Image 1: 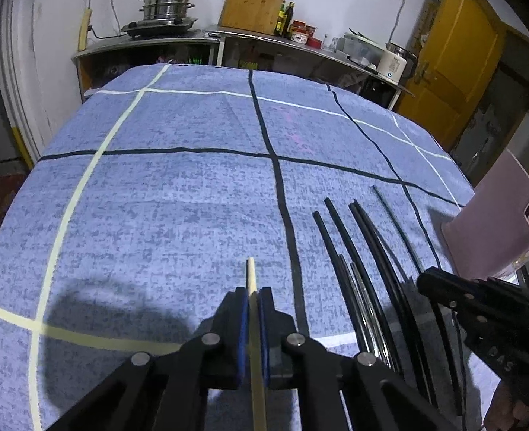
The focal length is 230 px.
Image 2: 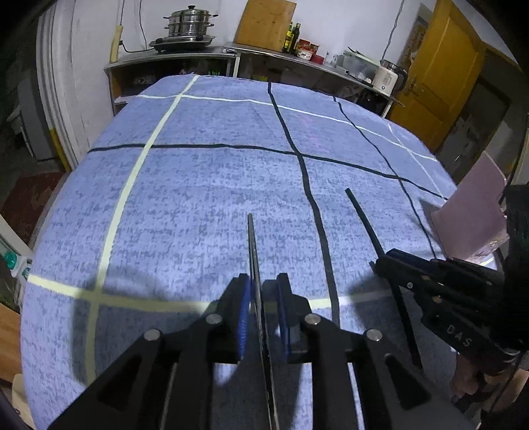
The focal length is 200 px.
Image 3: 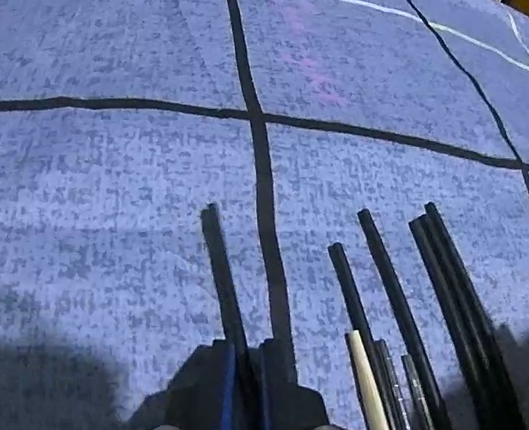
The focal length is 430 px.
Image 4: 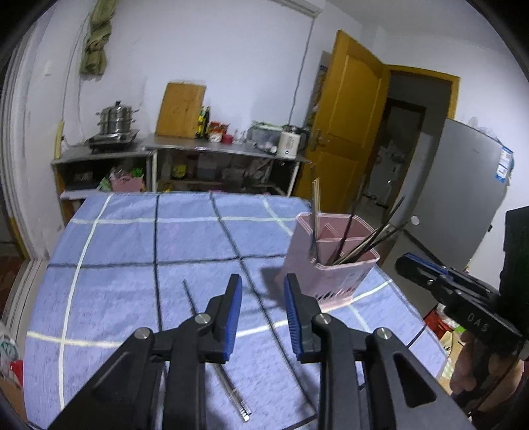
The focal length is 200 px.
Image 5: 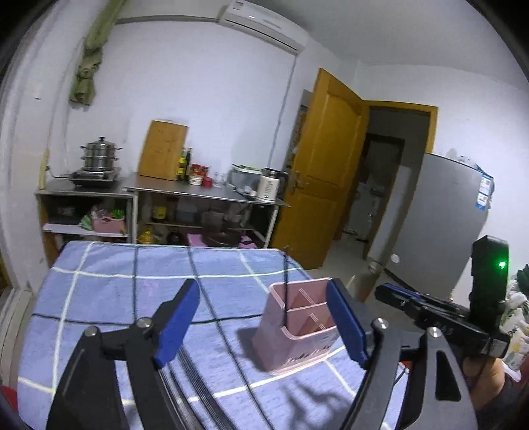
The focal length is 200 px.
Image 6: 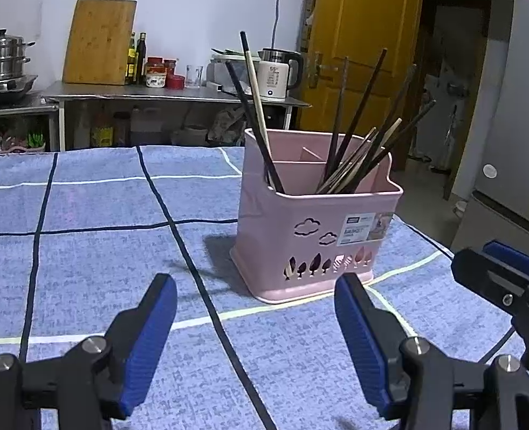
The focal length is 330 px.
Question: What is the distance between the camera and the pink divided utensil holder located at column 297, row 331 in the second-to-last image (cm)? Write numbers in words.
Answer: thirty-three centimetres

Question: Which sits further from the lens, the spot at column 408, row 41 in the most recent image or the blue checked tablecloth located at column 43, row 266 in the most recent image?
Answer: the spot at column 408, row 41 in the most recent image

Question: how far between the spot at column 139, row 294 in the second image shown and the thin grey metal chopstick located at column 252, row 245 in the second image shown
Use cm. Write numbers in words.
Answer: eight centimetres

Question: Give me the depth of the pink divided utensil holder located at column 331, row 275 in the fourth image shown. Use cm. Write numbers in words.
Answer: twenty-eight centimetres

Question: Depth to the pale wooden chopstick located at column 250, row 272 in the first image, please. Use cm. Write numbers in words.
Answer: thirteen centimetres

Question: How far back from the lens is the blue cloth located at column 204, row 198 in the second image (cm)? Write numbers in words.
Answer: fifteen centimetres

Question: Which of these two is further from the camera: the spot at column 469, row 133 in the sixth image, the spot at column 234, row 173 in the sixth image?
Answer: the spot at column 469, row 133 in the sixth image

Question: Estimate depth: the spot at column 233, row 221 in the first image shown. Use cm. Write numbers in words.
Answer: fifteen centimetres

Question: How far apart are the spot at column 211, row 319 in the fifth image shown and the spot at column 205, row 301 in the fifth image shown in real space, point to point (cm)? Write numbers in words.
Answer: six centimetres

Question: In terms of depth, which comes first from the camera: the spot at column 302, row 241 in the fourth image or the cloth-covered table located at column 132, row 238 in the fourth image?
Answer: the spot at column 302, row 241 in the fourth image

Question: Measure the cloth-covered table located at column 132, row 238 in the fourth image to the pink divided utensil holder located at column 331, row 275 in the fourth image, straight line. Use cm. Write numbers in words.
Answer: thirty-nine centimetres

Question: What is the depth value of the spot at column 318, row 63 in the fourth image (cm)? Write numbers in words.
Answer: one hundred forty-one centimetres

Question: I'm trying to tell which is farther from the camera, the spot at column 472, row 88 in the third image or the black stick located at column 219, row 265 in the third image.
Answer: the spot at column 472, row 88 in the third image

